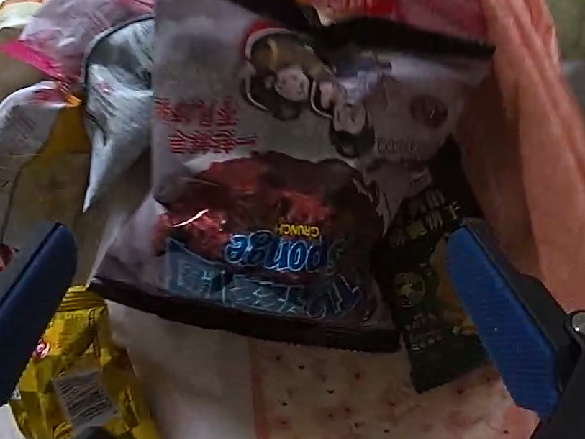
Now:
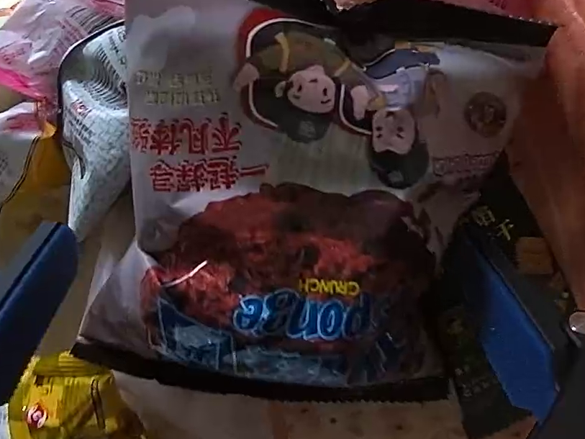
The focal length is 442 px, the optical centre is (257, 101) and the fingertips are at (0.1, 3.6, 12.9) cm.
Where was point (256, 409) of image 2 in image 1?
[235, 347]
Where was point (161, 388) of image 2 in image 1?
[156, 324]
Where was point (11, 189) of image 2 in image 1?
[34, 152]
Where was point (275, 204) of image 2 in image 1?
[261, 166]
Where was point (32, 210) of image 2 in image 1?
[51, 172]
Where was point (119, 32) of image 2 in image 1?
[141, 27]
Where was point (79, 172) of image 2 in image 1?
[101, 141]
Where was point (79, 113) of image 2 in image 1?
[105, 92]
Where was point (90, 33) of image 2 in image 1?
[114, 25]
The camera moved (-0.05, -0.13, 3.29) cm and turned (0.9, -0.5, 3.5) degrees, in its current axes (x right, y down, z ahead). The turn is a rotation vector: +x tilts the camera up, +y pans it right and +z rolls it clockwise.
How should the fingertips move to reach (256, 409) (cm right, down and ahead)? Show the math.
Match in image 1: (235, 347)
Lens distortion: too large to triangulate
Estimated depth ≈ 13.4 cm
Right of the camera ≈ 0.0 cm
Down from the camera ≈ 11.4 cm
From the fingertips = (right, down, depth) − fingertips = (0.0, 11.4, 13.4) − (0.1, 3.6, 12.9) = (-0.1, 7.8, 0.5) cm
If I closed now, would that point be between the fingertips? no
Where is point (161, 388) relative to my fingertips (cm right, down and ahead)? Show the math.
Match in image 1: (156, 324)
Lens distortion: too large to triangulate
Estimated depth ≈ 15.0 cm
Right of the camera ≈ -3.9 cm
Down from the camera ≈ 11.8 cm
From the fingertips = (right, down, depth) − fingertips = (-3.9, 11.8, 15.0) − (0.1, 3.6, 12.9) = (-4.0, 8.2, 2.1) cm
If I closed now, would that point be between the fingertips? no
